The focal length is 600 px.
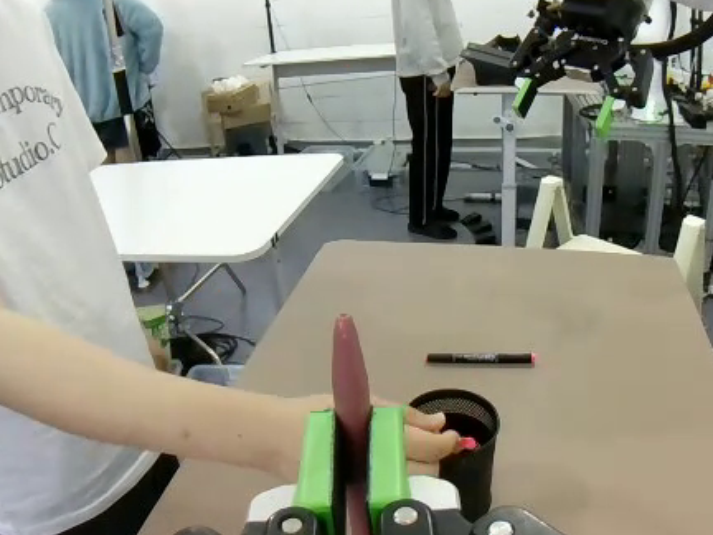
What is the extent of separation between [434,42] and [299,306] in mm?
1782

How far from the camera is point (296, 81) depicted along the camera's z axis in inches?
160.56

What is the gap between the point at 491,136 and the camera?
4115 mm

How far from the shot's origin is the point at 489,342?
0.750m

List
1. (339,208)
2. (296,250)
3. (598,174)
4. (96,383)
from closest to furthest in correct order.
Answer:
(96,383), (598,174), (296,250), (339,208)

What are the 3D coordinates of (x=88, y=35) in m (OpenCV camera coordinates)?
(-1.249, -1.097, 2.470)

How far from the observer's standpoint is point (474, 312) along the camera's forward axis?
814mm

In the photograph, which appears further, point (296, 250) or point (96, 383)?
point (296, 250)

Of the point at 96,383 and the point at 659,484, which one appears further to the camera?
the point at 659,484

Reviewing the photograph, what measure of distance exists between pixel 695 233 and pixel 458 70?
4.796 feet

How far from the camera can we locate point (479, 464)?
1.526ft

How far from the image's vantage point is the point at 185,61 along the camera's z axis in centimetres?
464.8

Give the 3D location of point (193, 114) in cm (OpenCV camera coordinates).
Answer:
(-137.8, -130.6, 486.2)

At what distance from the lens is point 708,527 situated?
45.1 cm

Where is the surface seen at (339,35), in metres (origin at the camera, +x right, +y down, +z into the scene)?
(-0.125, -1.722, 4.220)

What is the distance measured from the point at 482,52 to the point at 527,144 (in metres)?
1.709

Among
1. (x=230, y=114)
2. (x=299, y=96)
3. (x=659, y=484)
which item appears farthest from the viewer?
(x=299, y=96)

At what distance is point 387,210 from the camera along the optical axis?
11.413 feet

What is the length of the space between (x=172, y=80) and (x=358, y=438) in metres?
5.140

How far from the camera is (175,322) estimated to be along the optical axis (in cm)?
250.7

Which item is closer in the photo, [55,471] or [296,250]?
[55,471]

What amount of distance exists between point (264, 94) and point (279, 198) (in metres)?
2.999

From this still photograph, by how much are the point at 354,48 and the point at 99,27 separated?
178.1 cm
